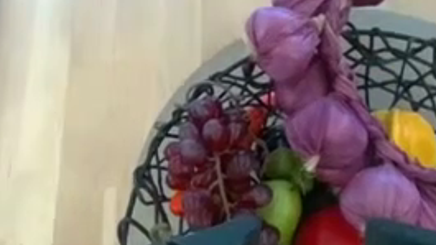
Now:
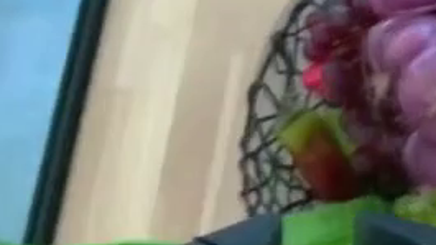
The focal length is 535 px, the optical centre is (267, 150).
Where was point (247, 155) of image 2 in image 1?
out of view
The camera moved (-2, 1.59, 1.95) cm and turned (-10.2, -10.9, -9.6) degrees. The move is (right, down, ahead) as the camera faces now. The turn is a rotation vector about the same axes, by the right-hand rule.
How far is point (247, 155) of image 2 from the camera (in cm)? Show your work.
In image 1: out of view, so can't triangulate
Depth ≈ 35.7 cm
